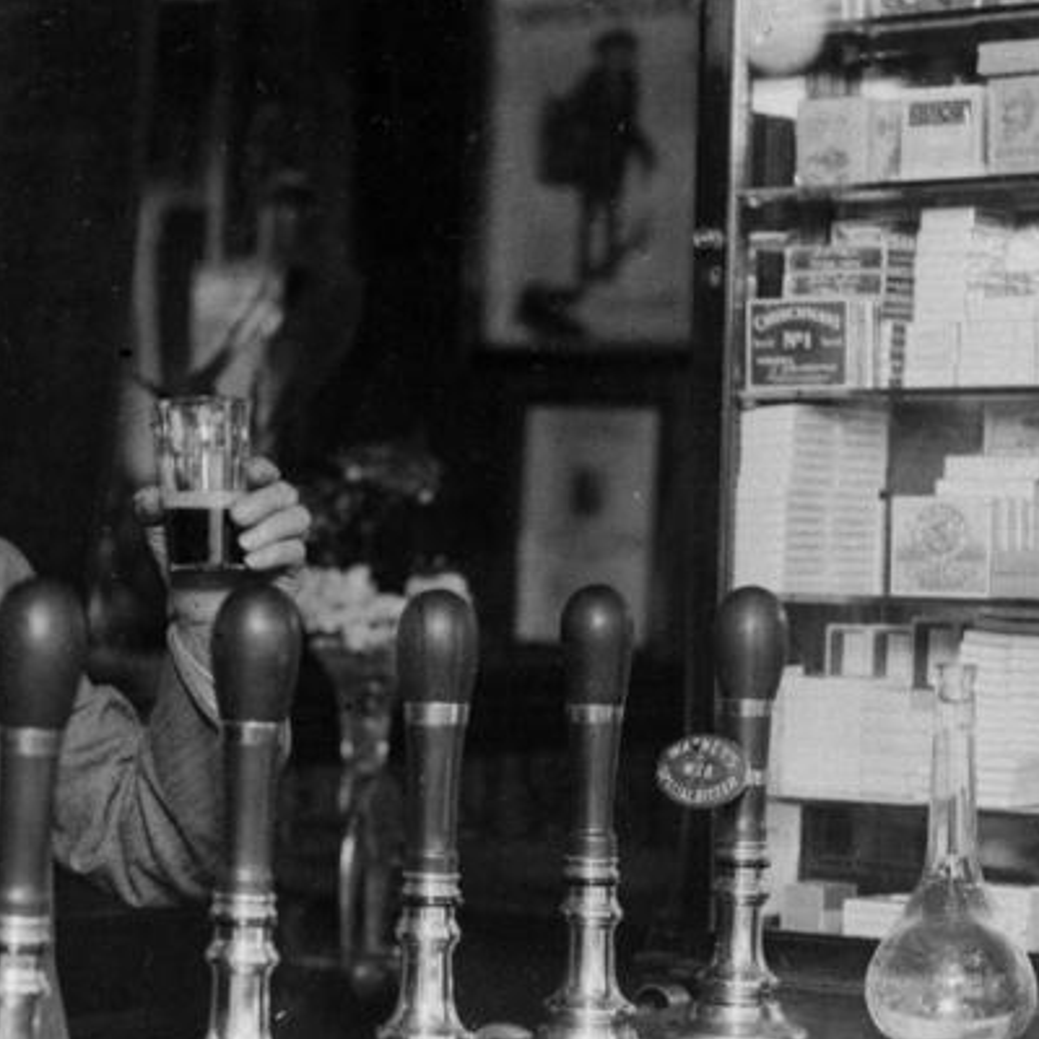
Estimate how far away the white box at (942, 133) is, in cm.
303.5
